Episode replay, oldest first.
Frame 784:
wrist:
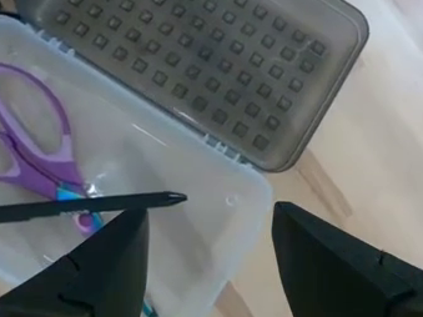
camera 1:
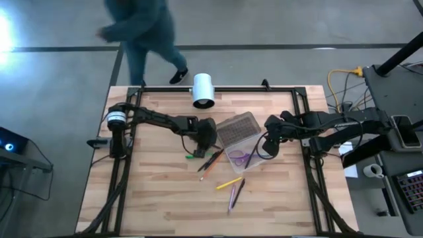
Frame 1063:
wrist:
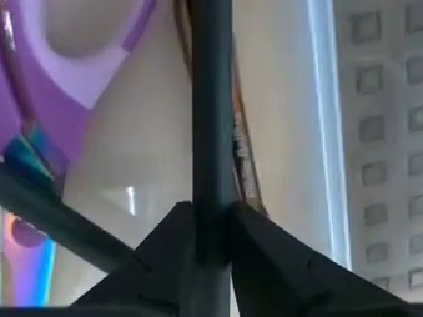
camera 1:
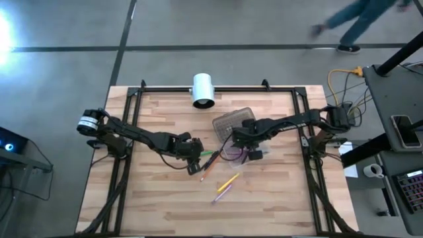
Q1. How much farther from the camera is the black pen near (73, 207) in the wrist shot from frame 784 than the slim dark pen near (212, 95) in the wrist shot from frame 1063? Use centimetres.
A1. 16.8 centimeters

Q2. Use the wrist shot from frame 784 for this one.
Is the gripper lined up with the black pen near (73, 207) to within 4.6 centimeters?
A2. No

